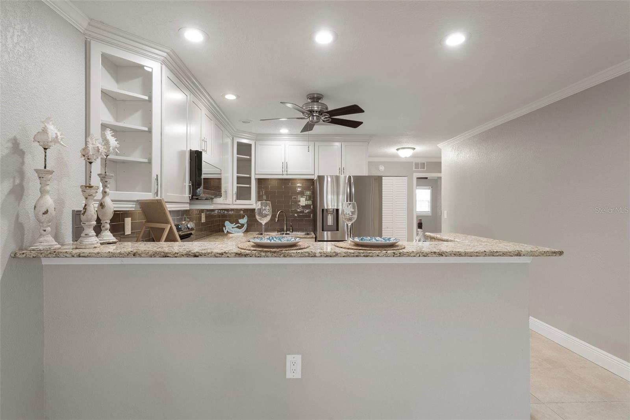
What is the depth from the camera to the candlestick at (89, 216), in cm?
151.9
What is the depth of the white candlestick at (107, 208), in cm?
167.5
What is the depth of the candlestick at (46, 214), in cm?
146.4
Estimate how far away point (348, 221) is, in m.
1.595
